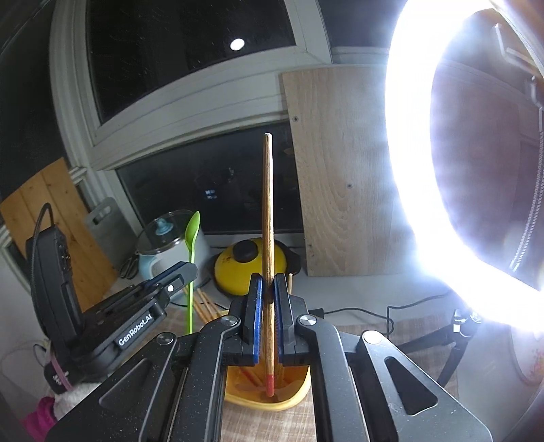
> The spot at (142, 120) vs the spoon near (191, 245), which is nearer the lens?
the spoon near (191, 245)
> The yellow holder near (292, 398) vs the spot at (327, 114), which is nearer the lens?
the yellow holder near (292, 398)
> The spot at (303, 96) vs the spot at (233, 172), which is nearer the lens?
the spot at (303, 96)
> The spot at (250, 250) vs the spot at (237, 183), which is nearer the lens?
the spot at (250, 250)
